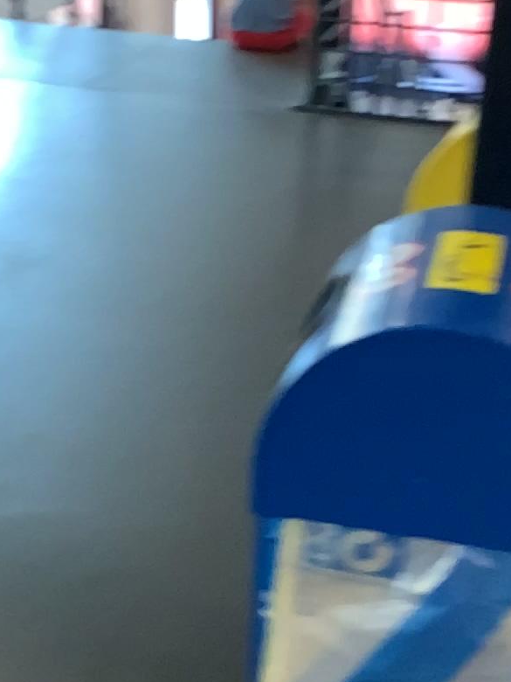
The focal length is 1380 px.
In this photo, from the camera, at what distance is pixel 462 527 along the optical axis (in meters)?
1.36

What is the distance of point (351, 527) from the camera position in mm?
1389

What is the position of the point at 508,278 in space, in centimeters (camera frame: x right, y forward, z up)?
(26, 143, 6)

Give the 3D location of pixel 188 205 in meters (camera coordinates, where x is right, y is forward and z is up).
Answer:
(-0.24, 4.87, 0.47)

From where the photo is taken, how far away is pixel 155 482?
3145 millimetres

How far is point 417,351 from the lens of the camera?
4.32 feet

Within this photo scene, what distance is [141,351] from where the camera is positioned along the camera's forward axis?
3.77 meters

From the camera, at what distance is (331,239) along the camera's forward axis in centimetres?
442

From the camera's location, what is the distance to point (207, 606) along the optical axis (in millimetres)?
2747

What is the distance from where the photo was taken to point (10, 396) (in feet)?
11.5

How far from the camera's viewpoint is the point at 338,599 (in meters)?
1.42
